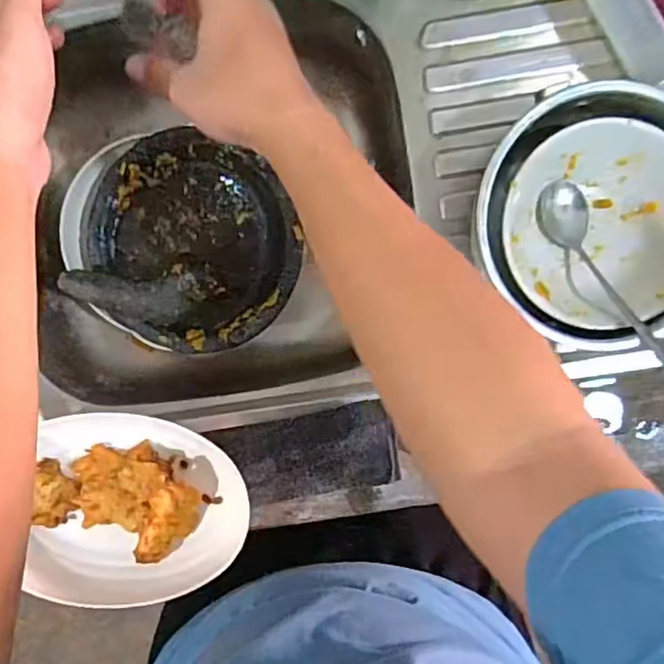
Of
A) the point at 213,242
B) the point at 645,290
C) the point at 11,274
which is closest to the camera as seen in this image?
the point at 11,274

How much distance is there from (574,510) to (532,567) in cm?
3.0

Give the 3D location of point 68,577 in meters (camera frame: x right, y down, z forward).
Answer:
(-0.227, 0.211, 0.502)

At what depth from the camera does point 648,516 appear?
0.254 meters

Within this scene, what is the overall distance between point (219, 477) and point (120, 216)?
0.851 feet

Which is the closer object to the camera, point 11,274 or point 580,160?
point 11,274

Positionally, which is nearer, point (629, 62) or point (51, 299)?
point (629, 62)

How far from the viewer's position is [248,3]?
36.4 centimetres

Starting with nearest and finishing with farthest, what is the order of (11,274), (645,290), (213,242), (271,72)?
(11,274)
(271,72)
(645,290)
(213,242)

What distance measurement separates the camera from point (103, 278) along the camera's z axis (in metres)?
0.557

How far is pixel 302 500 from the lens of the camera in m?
0.549

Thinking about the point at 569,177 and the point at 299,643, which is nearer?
the point at 299,643

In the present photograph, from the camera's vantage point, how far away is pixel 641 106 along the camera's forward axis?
51.0 centimetres

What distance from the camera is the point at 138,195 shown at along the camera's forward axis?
23.08 inches

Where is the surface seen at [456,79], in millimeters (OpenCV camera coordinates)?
(103, -211, 568)

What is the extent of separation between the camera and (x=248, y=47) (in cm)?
35.8

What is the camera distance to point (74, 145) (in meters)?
0.664

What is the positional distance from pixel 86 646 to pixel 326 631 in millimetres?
1264

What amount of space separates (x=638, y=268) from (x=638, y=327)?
0.073 m

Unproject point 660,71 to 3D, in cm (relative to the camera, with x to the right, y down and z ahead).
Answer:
(25.2, -19.8, 52.9)

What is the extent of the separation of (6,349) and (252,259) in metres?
0.314

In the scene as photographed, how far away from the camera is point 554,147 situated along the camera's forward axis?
0.519 metres

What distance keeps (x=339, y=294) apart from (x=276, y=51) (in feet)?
0.448
